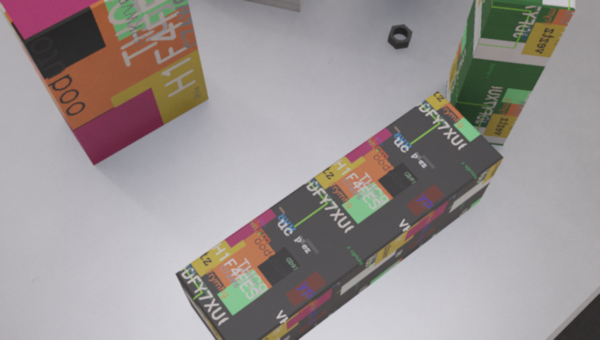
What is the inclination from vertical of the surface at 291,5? 0 degrees
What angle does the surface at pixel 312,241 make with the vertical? 90 degrees
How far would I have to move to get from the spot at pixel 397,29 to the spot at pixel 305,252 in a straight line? 0.132 meters
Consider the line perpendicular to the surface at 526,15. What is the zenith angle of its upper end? 90 degrees
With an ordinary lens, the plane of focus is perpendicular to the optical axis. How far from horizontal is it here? 26 degrees
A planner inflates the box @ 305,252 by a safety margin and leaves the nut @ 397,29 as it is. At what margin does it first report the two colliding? 0.047 meters
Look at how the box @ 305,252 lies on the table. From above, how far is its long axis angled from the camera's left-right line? 37 degrees
